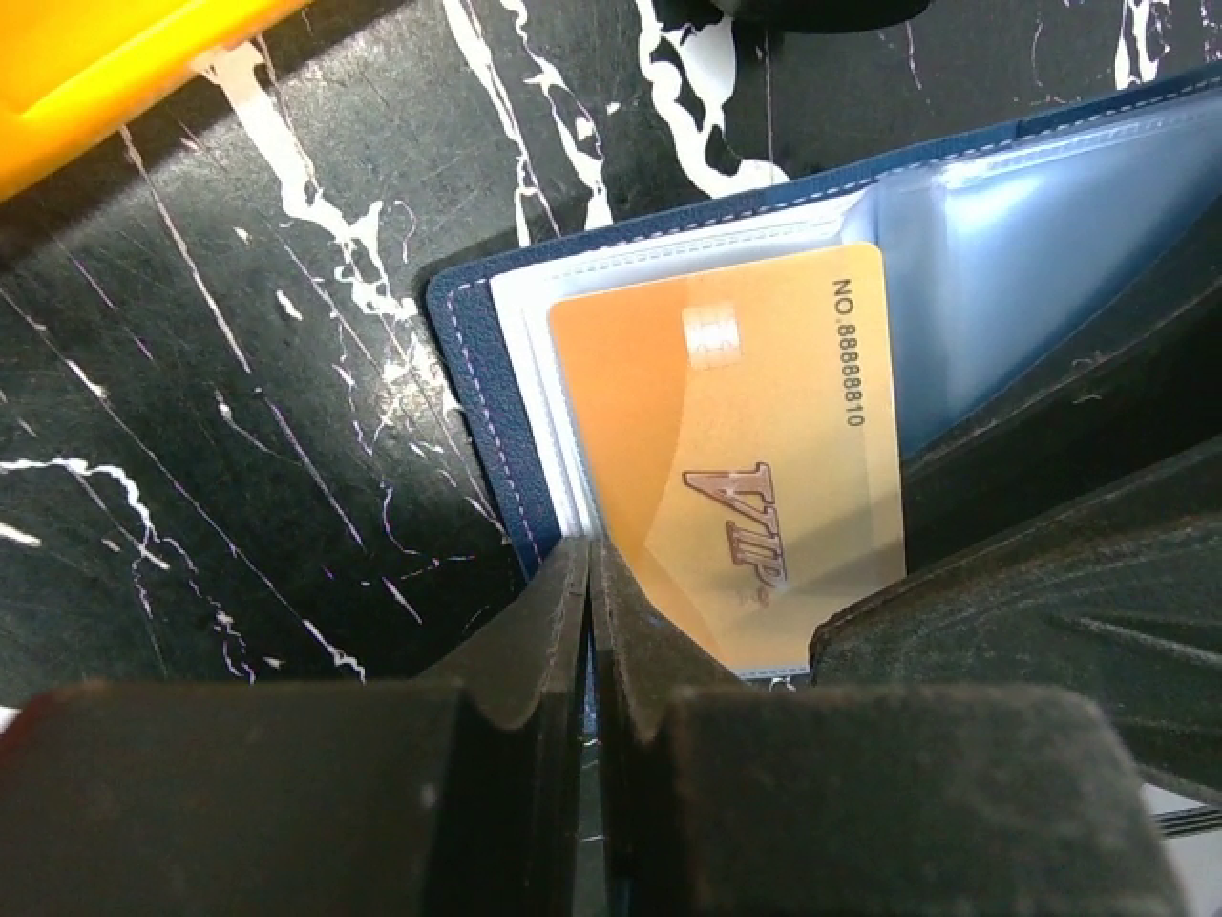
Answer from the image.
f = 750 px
Query: Measure the width of the thin credit card from the image. Give it in cm. Roughly is fine. Tell me briefly.
Result: The thin credit card: about 5 centimeters.
Query: Is it the card holder @ (1012,228) or the yellow bin that's closer to the camera? Tell me briefly.
Result: The closer one is the yellow bin.
